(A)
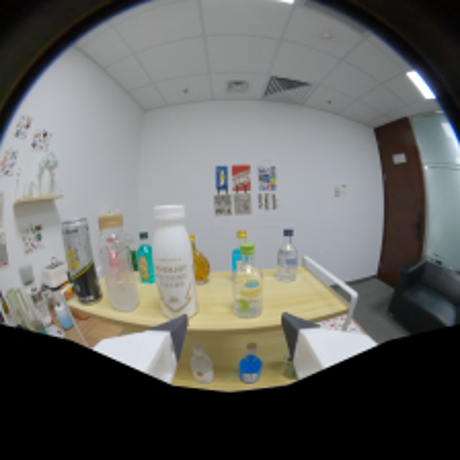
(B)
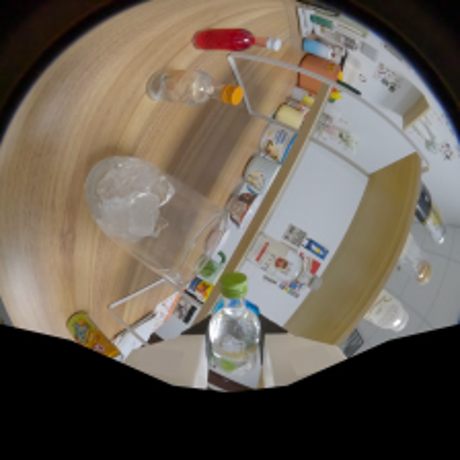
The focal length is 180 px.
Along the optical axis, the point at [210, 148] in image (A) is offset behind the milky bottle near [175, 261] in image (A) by 171 centimeters.
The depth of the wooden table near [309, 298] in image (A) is 25 centimeters.
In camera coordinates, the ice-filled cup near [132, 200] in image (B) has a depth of 10 centimeters.
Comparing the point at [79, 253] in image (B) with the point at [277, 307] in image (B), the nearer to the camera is the point at [79, 253] in image (B).
